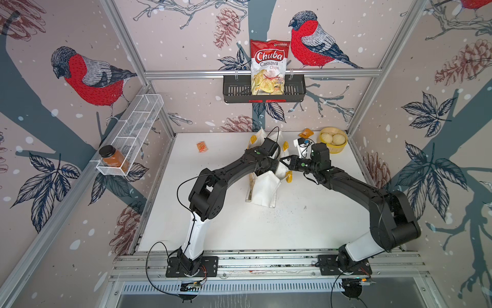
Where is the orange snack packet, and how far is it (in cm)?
(202, 147), 113.7 cm
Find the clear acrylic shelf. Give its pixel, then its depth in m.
(143, 109), 0.910 m
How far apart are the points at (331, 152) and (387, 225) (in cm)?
69.2
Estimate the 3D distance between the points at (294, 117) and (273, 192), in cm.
59.9
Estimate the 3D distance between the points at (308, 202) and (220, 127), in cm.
71.7
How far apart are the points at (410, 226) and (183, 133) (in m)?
1.215
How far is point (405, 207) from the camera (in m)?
0.466
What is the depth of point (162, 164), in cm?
114.2
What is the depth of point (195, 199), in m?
0.560
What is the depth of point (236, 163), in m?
0.631
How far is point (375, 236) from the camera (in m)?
0.481
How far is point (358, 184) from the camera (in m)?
0.564
